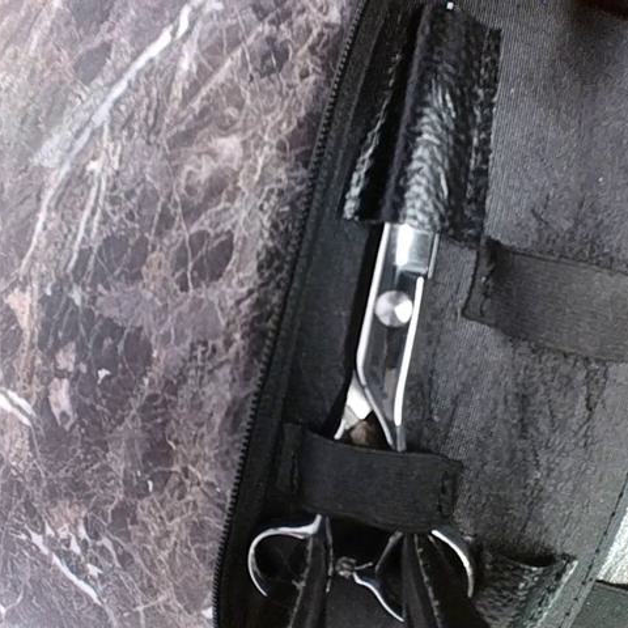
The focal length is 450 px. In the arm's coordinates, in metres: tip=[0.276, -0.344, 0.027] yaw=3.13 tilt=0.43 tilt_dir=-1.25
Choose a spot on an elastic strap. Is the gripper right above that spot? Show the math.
Elastic strap: at (365, 478)
Spot straight below the gripper: (366, 546)
Offset right in the image ≈ 0.001 m
Offset up in the image ≈ 0.020 m
Image right, in the arm's axes = (cos(yaw), sin(yaw)) = (cos(3.13), sin(3.13)) = (-1.000, 0.012)
Image up, in the arm's axes = (-sin(yaw), cos(yaw)) = (-0.012, -1.000)
Move = offset right × image right + offset up × image up = 0.001 × (-1.000, 0.012) + 0.020 × (-0.012, -1.000) = (-0.001, -0.020) m
Goal = tip + move = (0.276, -0.344) + (-0.001, -0.020) = (0.275, -0.364) m
Distance to move = √((-0.001)² + (-0.020)²) = 0.02002 m
Lined up (within 0.02 m)? 0.02002 ≥ 0.02, so no
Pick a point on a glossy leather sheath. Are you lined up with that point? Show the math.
Glossy leather sheath: at (432, 119)
Spot straight below the gripper: (366, 546)
Offset right in the image ≈ 0.016 m
Offset up in the image ≈ 0.096 m
Image right, in the arm's axes = (cos(yaw), sin(yaw)) = (cos(3.13), sin(3.13)) = (-1.000, 0.012)
Image up, in the arm's axes = (-sin(yaw), cos(yaw)) = (-0.012, -1.000)
Move = offset right × image right + offset up × image up = 0.016 × (-1.000, 0.012) + 0.096 × (-0.012, -1.000) = (-0.017, -0.096) m
Goal = tip + move = (0.276, -0.344) + (-0.017, -0.096) = (0.259, -0.440) m
Distance to move = √((-0.017)² + (-0.096)²) = 0.097 m
Lined up (within 0.02 m)? 0.097 ≥ 0.02, so no
